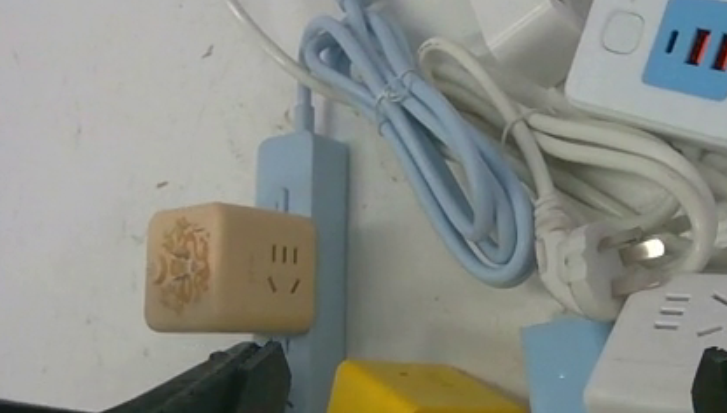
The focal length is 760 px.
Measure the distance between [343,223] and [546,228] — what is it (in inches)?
6.00

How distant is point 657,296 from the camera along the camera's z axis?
0.234 meters

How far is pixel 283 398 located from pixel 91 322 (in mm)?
460

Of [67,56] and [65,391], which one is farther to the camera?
[67,56]

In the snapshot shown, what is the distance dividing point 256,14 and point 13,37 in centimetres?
32.7

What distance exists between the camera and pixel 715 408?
125 mm

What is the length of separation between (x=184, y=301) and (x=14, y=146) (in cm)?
41.1

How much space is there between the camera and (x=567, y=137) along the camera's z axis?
292 millimetres

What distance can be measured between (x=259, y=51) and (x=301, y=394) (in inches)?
8.33

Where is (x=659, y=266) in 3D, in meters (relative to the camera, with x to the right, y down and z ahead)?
(0.104, 0.021, 0.254)

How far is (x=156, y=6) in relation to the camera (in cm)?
56.4

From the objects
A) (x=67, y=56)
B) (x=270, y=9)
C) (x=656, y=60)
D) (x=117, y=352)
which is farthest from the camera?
(x=67, y=56)

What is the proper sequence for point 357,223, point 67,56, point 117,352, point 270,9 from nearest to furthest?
point 357,223 < point 270,9 < point 117,352 < point 67,56

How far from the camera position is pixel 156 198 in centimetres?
53.7

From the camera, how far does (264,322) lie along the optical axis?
13.79 inches

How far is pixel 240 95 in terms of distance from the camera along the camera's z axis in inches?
19.16

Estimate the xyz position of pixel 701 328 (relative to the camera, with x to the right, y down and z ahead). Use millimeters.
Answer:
(102, 36, 215)

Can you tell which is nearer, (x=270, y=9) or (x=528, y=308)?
(x=528, y=308)

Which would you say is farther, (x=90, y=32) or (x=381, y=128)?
(x=90, y=32)

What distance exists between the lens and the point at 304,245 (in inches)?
14.51

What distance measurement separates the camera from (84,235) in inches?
23.59

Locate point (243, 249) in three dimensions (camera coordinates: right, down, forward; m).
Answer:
(-0.050, 0.019, 0.346)

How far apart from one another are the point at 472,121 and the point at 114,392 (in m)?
0.343
